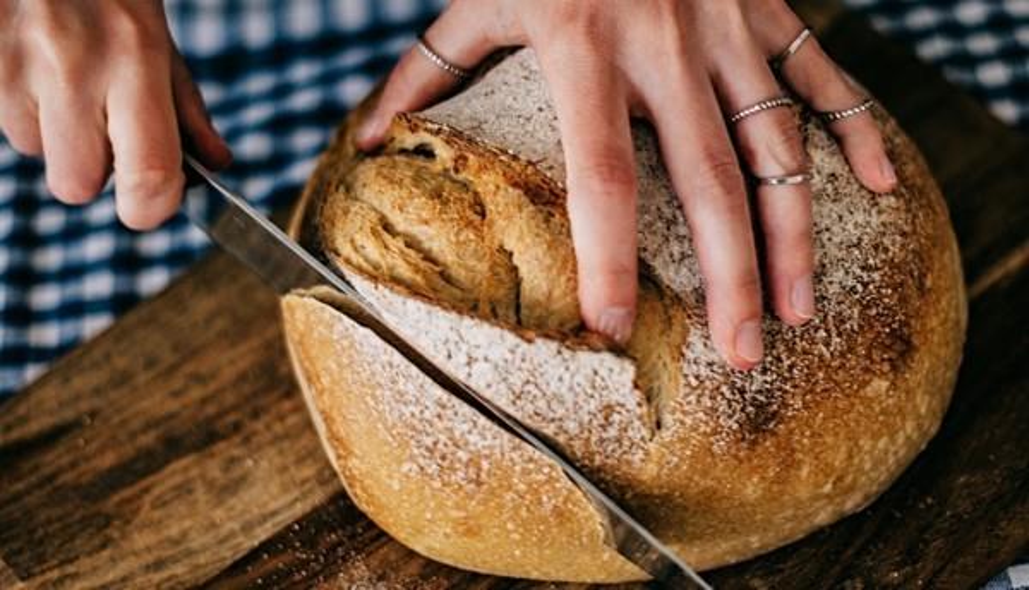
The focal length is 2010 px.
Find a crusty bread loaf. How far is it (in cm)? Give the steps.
Location: (582, 390)
Edge pixels: (283, 313), (952, 385)
Span in pixels = sqrt((952 - 283)^2 + (385 - 313)^2) = 673 px
Actual span: about 20.0 cm
Depth = focal length * actual span / span in pixels = 2010 * 20.0 / 673 = 59.7 cm
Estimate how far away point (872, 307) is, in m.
0.604
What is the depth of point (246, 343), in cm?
70.8
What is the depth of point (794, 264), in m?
0.590
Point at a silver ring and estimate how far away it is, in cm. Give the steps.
Location: (760, 108)
Edge pixels: (729, 119), (791, 98)
Span in pixels = sqrt((791 - 729)^2 + (119 - 98)^2) = 65 px
Actual span: about 1.9 cm
Depth = focal length * actual span / span in pixels = 2010 * 1.9 / 65 = 58.8 cm
